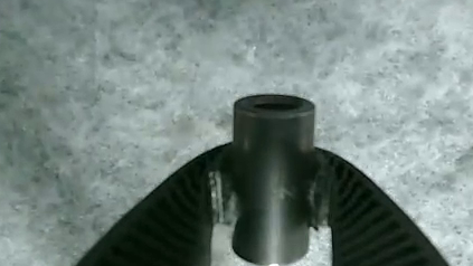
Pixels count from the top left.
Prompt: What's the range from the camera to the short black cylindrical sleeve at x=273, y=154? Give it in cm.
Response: roughly 10.9 centimeters

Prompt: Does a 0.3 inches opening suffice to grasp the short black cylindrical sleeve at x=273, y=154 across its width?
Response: no

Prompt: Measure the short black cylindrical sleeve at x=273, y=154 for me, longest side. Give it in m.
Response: roughly 0.038 meters

